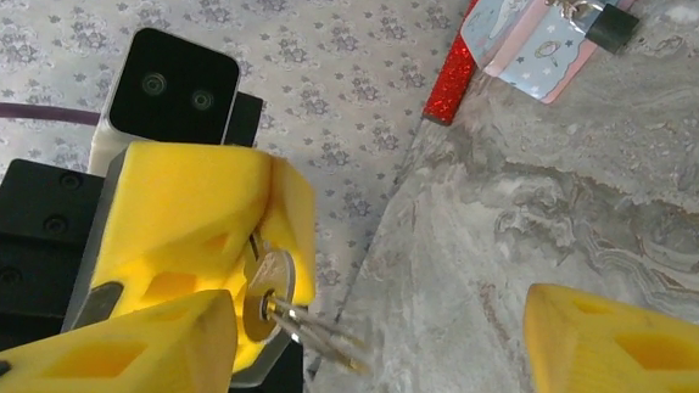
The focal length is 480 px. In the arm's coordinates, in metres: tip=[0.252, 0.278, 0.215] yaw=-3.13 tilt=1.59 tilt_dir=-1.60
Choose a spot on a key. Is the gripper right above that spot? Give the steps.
Key: at (273, 276)
Going straight down, the gripper lands: below the picture
Gap right in the picture ≈ -0.008 m
Gap up in the picture ≈ 0.006 m
Picture right, in the arm's axes = (cos(yaw), sin(yaw)) = (cos(-3.13), sin(-3.13)) = (-1.000, -0.012)
Picture up, in the arm's axes = (-sin(yaw), cos(yaw)) = (0.012, -1.000)
Move = gap right × picture right + gap up × picture up = -0.008 × (-1.000, -0.012) + 0.006 × (0.012, -1.000) = (0.008, -0.006) m
Target = tip + move = (0.252, 0.278) + (0.008, -0.006) = (0.260, 0.272) m
Length of the move = √(0.008² + (-0.006)²) = 0.010 m
Lined up (within 0.02 m)? 0.010 < 0.02, so yes
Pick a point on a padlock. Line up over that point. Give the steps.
Padlock: at (608, 27)
Going straight down, the gripper lands: below the picture
Gap right in the picture ≈ 0.093 m
Gap up in the picture ≈ 0.307 m
Picture right, in the arm's axes = (cos(yaw), sin(yaw)) = (cos(-3.13), sin(-3.13)) = (-1.000, -0.012)
Picture up, in the arm's axes = (-sin(yaw), cos(yaw)) = (0.012, -1.000)
Move = gap right × picture right + gap up × picture up = 0.093 × (-1.000, -0.012) + 0.307 × (0.012, -1.000) = (-0.089, -0.308) m
Target = tip + move = (0.252, 0.278) + (-0.089, -0.308) = (0.163, -0.030) m
Length of the move = √((-0.089)² + (-0.308)²) = 0.321 m
Lined up before moving (within 0.02 m)? 0.321 ≥ 0.02, so no
